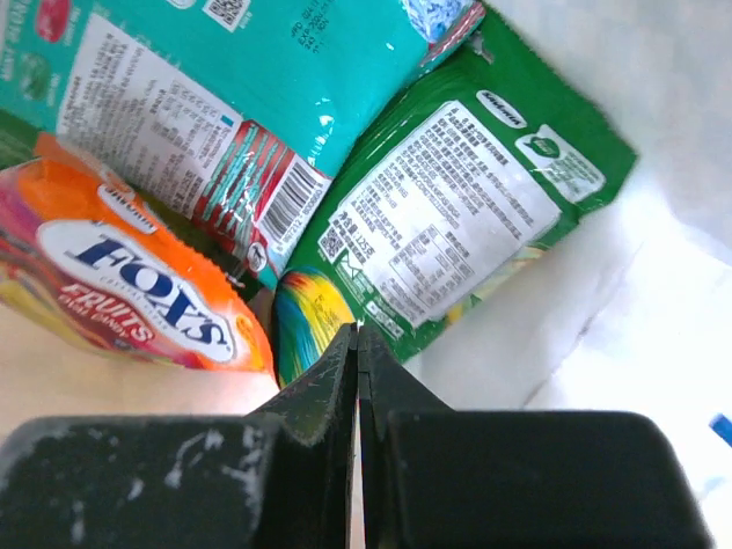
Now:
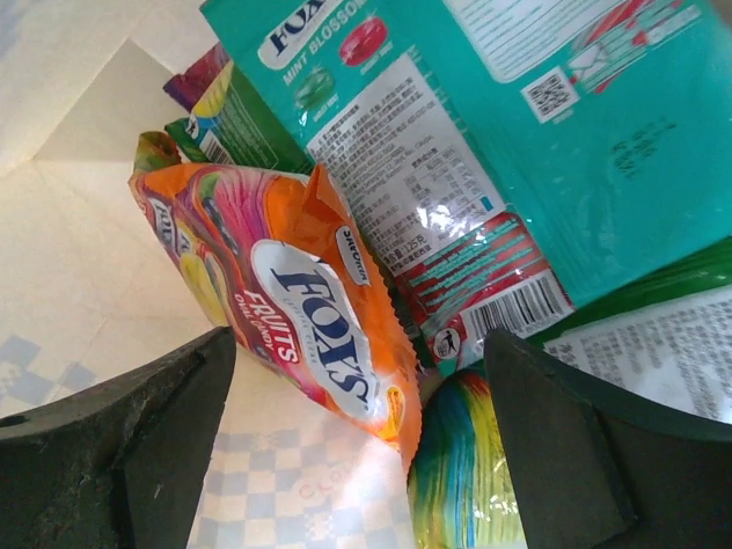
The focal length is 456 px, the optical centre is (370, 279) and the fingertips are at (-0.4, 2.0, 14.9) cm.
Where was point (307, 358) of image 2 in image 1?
[159, 328]
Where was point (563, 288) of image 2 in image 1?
[312, 165]
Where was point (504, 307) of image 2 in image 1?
[281, 203]
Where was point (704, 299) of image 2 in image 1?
[422, 129]
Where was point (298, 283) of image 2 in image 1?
[99, 256]
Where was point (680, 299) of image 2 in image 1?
[407, 137]
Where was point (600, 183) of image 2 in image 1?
[297, 65]
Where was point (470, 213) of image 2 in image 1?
[219, 134]
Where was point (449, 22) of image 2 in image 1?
out of view
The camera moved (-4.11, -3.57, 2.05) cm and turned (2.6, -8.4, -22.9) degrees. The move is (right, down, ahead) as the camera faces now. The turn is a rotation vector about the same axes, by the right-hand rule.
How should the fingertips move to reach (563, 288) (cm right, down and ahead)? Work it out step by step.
Same point in image 1: (312, 165)
Lens distortion: small
Corrected for the turn = (312, 165) rotated by (-2.6, 8.4, 22.9) degrees = (422, 186)
Parallax in x = 422 - 563 = -141 px
Pixels from centre = 422 - 370 = 52 px
Depth = (focal length * move right - pixels from centre * move ahead) / parallax = (456 * (-4.11) - 52 * 2.05) / (-141) = (-1874.16 - 106.6) / (-141) = -1980.76 / (-141) = 14.0 cm
Right of the camera = (x - centre x) * depth / focal length = (563 - 370) * 14.0 / 456 = 5.9 cm
Down from the camera = (y - centre y) * depth / focal length = (288 - 279) * 14.0 / 456 = 0.3 cm
Offset = (right, down, depth) - fingertips = (5.9, 0.3, 14.0) - (-0.4, 2.0, 14.9) = (6.3, -1.7, -0.9) cm
Between the fingers? no
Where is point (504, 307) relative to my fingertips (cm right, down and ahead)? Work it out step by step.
Same point in image 1: (281, 203)
Lens distortion: small
Corrected for the turn = (281, 203) rotated by (-2.6, 8.4, 22.9) degrees = (379, 209)
Parallax in x = 379 - 504 = -125 px
Pixels from centre = 379 - 370 = 9 px
Depth = (focal length * move right - pixels from centre * move ahead) / parallax = (456 * (-4.11) - 9 * 2.05) / (-125) = (-1874.16 - 18.45) / (-125) = -1892.61 / (-125) = 15.1 cm
Right of the camera = (x - centre x) * depth / focal length = (504 - 370) * 15.1 / 456 = 4.4 cm
Down from the camera = (y - centre y) * depth / focal length = (307 - 279) * 15.1 / 456 = 0.9 cm
Offset = (right, down, depth) - fingertips = (4.4, 0.9, 15.1) - (-0.4, 2.0, 14.9) = (4.8, -1.1, 0.2) cm
Between the fingers? maybe
